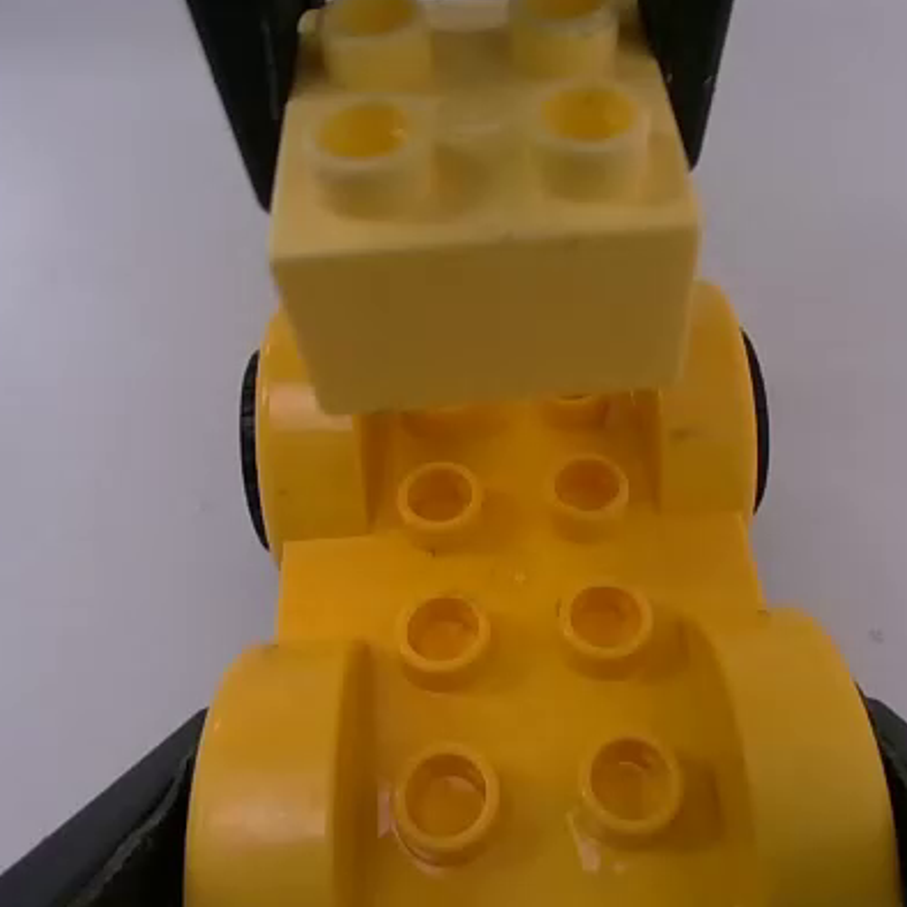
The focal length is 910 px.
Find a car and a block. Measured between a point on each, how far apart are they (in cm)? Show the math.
Car: pixel (521, 565), depth ≈ 9.8 cm
Block: pixel (491, 302), depth ≈ 7.2 cm
Offset in the image plane ≈ 2.5 cm
Depth offset = 9.8 − 7.2 = 2.6 cm
Total distance = √(offset in the image plane² + depth offset²) = √(2.5² + 2.6²) = 3.6 cm
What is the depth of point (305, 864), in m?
0.069
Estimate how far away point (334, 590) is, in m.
0.097
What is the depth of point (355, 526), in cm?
10.0
